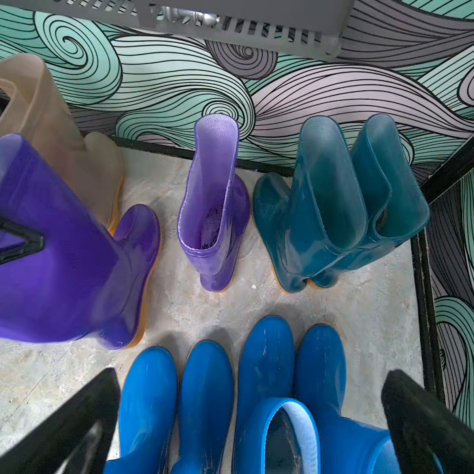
How far forward is the bright blue boot at (x=357, y=446), measured from the fingertips along where the gripper points? (in centimeters)
Answer:
6.3
How far is the bright blue boot at (x=357, y=446) displaced sideways from the gripper fingers? (in centimeters) Count right as positive.
Answer:
9.1
in the cam frame, jaws up or down toward the bright blue boot at (x=357, y=446)
Answer:
down
